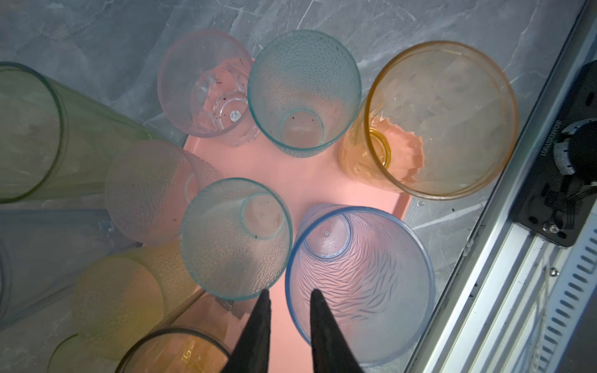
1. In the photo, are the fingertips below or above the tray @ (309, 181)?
below
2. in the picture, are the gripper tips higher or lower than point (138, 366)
higher
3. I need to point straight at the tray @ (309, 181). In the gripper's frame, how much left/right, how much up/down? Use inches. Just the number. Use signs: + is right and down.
(0.9, 1.1)
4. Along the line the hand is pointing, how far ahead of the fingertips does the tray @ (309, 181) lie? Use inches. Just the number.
6.7
